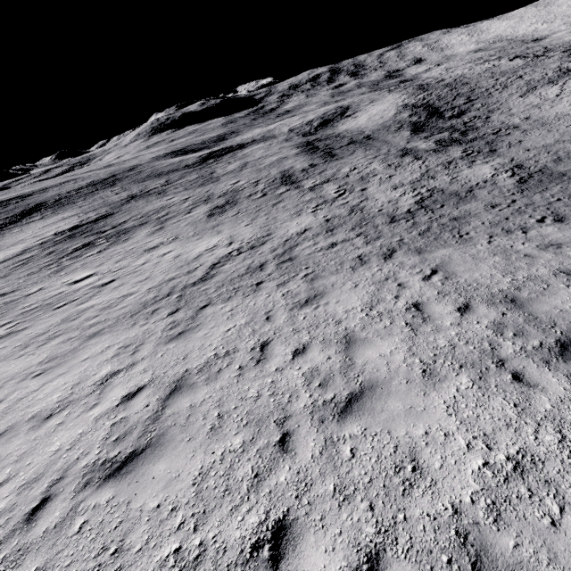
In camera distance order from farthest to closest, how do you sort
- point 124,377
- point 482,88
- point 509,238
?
point 482,88, point 509,238, point 124,377

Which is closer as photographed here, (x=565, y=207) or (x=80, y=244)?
(x=565, y=207)

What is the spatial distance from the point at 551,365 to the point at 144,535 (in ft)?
22.8

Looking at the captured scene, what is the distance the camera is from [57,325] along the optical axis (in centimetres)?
1201

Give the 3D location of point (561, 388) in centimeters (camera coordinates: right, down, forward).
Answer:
(439, 164, 454)

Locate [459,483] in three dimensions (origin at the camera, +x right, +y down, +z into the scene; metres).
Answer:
(2.20, 2.50, 3.62)

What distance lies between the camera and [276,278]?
36.7 feet

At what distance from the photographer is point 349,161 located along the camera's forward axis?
28672 millimetres

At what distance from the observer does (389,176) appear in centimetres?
2189

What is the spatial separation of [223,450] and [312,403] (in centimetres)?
173

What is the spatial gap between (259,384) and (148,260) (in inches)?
560

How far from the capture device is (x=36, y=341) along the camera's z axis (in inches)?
435

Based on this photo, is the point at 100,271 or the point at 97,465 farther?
the point at 100,271

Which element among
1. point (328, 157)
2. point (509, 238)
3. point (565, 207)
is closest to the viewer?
point (509, 238)

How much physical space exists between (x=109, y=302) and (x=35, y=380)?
16.9ft

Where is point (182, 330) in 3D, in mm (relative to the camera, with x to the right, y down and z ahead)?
(-3271, 1430, 9062)

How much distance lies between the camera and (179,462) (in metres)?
4.80

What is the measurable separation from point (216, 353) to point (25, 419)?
467 centimetres

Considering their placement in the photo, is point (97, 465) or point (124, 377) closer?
point (97, 465)

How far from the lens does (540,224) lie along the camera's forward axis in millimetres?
11000

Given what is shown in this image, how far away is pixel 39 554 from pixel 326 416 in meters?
4.51

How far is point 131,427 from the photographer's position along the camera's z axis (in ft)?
18.9

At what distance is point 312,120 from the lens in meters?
59.6
